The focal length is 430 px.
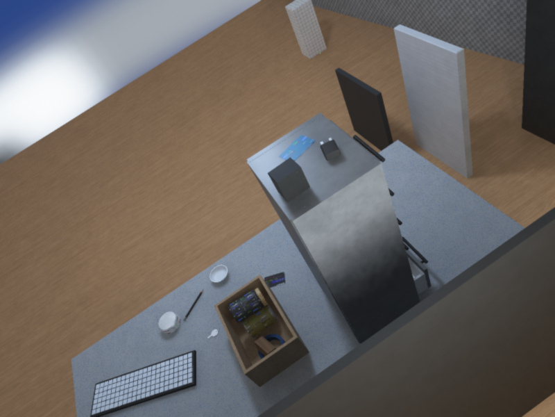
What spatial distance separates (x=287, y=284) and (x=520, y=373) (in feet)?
2.676

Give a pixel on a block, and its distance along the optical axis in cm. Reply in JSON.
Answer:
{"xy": [264, 346], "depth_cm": 142.9}

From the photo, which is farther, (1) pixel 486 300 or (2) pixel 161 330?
(2) pixel 161 330

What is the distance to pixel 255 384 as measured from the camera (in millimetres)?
1429

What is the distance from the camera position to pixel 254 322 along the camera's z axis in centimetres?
149.7

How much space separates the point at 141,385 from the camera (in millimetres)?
1576

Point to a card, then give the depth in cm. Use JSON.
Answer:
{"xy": [297, 148], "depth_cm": 107.8}

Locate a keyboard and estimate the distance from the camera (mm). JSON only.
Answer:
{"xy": [145, 384], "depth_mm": 1569}

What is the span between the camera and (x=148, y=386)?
1558mm

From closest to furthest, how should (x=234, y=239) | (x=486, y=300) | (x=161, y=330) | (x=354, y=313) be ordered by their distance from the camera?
(x=486, y=300)
(x=354, y=313)
(x=161, y=330)
(x=234, y=239)

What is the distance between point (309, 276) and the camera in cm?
162.3

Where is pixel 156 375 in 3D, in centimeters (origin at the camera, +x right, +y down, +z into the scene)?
(-44.6, 61.4, 157.6)

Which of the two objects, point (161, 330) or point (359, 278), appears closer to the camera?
point (359, 278)

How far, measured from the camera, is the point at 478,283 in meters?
0.851

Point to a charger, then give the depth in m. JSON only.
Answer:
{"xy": [330, 149], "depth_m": 0.999}

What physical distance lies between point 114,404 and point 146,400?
130 mm

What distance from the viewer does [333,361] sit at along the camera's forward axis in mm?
1382

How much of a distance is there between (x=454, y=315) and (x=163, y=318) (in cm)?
118.7

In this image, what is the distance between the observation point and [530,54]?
2.235m

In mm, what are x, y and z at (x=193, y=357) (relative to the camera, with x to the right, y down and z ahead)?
(-309, 546, 1570)

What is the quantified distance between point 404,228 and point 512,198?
1.106 meters
